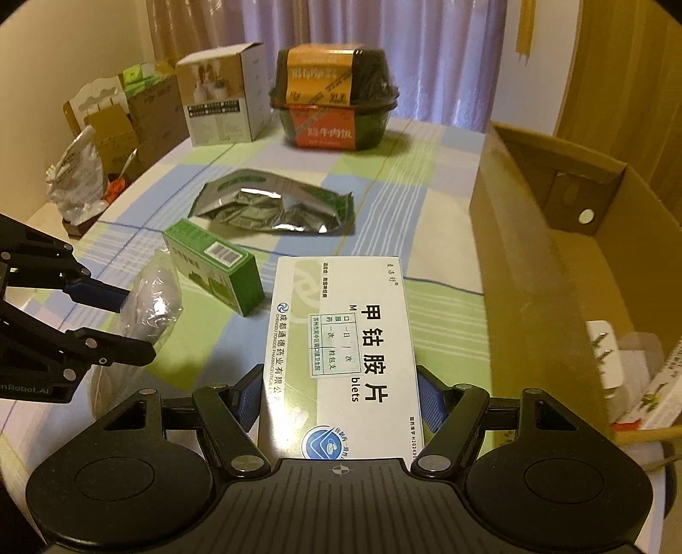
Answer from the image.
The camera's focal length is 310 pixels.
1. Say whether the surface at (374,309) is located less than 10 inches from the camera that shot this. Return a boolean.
True
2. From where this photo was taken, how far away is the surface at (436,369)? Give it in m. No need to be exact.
0.24 meters
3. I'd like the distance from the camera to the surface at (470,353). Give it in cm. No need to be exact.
25 centimeters
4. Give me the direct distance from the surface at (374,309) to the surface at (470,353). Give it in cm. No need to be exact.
15 centimeters
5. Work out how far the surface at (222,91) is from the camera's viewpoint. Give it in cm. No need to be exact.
44 centimeters
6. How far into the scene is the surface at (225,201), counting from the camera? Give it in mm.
319 millimeters
